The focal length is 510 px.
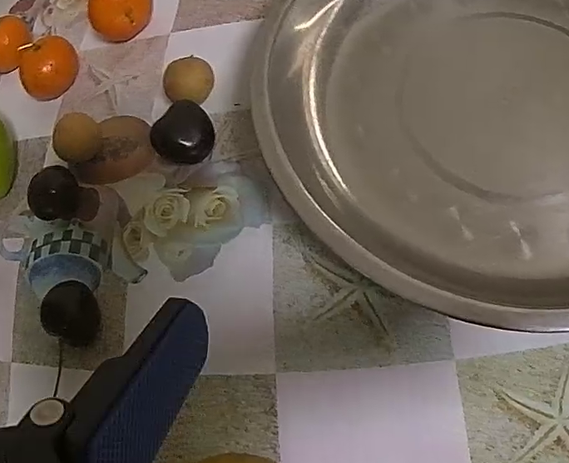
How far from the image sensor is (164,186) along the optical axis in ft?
0.764

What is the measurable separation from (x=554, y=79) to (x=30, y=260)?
0.271 meters

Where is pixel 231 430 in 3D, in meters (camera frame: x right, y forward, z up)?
(-0.023, 0.182, -0.074)

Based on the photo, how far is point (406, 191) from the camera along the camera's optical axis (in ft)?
0.674

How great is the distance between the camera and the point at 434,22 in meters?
0.236

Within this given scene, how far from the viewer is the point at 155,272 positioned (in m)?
0.217

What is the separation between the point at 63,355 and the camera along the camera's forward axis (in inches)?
8.31

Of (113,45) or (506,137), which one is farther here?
(113,45)

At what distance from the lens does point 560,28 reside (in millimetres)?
220

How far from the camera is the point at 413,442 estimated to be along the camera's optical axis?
166 mm

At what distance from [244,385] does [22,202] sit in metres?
0.155

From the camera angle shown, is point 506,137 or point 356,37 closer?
point 506,137

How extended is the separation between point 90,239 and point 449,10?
214mm

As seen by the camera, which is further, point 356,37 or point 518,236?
point 356,37

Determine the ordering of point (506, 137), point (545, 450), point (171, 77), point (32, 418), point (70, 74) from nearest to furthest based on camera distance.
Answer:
point (32, 418), point (545, 450), point (506, 137), point (171, 77), point (70, 74)

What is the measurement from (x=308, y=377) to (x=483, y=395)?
64mm

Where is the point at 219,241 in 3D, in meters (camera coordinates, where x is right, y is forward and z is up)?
(-0.028, 0.216, -0.005)

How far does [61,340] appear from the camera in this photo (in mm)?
199

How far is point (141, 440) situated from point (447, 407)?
119 mm

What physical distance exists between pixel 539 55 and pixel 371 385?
0.175m

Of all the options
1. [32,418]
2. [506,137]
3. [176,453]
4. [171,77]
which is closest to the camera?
[32,418]

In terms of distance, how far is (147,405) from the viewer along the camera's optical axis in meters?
0.090

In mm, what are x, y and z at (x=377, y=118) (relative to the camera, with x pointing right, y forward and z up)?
(41, 221, 50)
